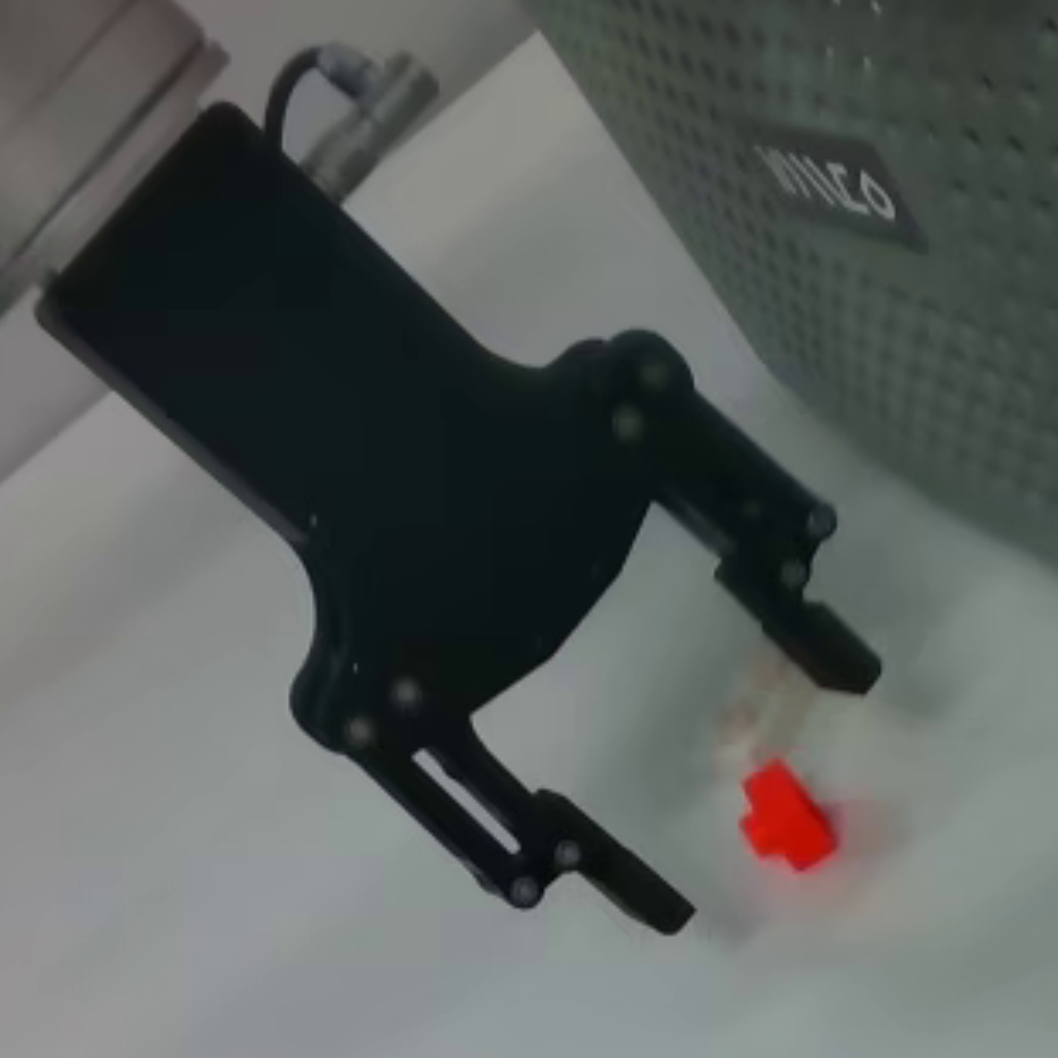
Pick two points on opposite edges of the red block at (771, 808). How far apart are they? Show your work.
Physical size ≈ 2.4 cm
Endpoints: (745, 776), (819, 865)
Size in pixels = √((819 - 745)² + (865 - 776)²) = 116 px
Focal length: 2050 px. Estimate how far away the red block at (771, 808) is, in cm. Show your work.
Distance from the camera = focal length × physical size / size in pixels = 2050 × 2.4 / 116 = 42.4 cm
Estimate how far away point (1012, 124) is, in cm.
28.2
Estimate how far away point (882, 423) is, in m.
0.434
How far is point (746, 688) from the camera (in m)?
0.438
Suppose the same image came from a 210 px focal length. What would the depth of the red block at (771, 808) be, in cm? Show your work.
Distance from the camera = focal length × physical size / size in pixels = 210 × 2.4 / 116 = 4.3 cm
